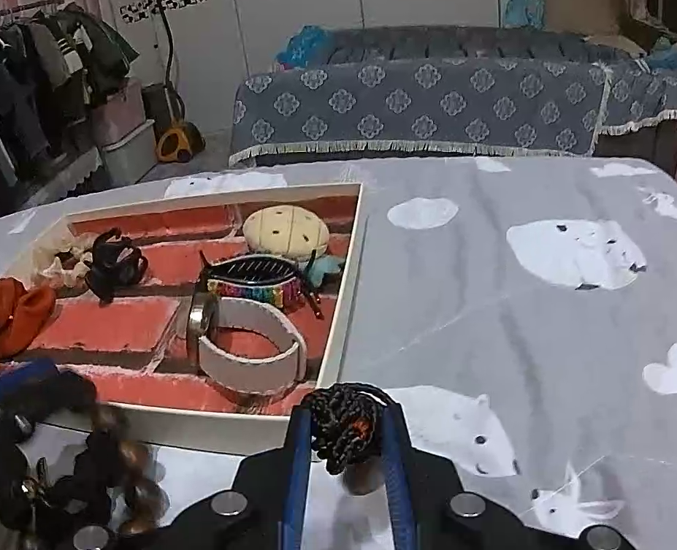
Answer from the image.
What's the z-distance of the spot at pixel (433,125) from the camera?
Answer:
140 centimeters
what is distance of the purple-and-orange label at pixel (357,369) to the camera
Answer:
I don't see a purple-and-orange label.
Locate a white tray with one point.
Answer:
(342,312)
